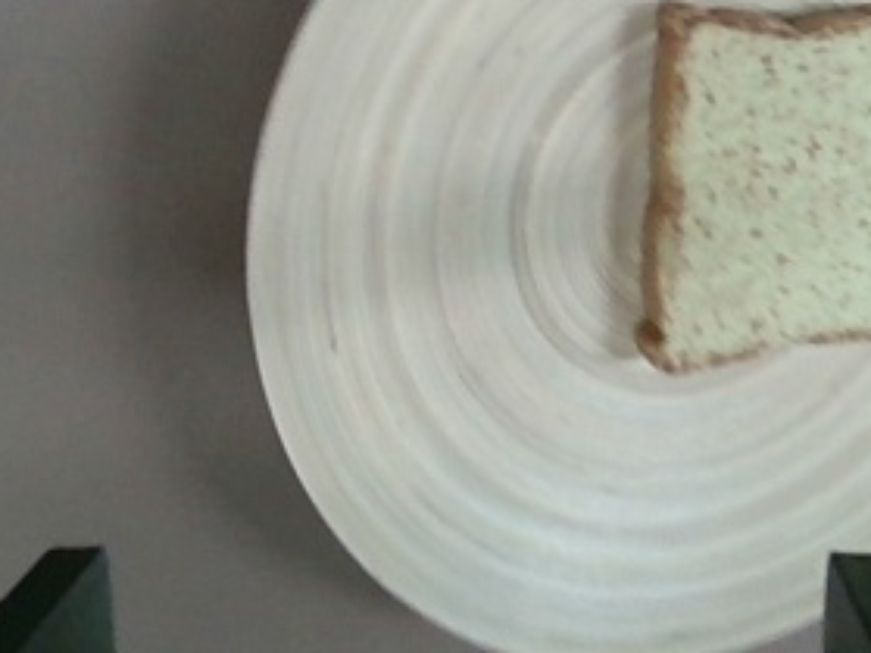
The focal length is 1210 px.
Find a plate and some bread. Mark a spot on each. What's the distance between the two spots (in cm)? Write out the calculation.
Plate: pixel (579, 510), depth ≈ 39.9 cm
Bread: pixel (856, 160), depth ≈ 38.9 cm
Offset in the image plane ≈ 14.6 cm
Depth offset = 39.9 − 38.9 = 1.0 cm
Distance = √(offset in the image plane² + depth offset²) = √(14.6² + 1.0²) = 14.6 cm
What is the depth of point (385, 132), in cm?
33.4
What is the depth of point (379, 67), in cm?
32.3
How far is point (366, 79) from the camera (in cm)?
32.3
